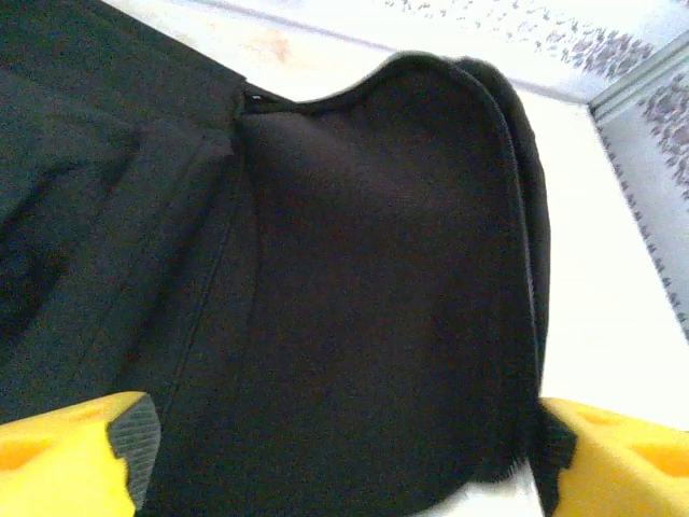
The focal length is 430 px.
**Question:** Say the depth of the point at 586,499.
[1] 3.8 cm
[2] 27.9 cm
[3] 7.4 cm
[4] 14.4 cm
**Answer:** 3

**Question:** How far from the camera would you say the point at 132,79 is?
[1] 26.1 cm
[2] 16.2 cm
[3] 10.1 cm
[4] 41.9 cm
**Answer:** 1

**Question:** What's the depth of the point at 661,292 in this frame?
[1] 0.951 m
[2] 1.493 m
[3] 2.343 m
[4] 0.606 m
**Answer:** 4

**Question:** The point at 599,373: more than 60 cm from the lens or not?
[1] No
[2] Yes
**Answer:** 1

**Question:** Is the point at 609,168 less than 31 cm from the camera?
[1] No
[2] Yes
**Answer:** 1

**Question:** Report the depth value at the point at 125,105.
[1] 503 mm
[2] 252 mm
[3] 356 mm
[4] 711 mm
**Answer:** 2

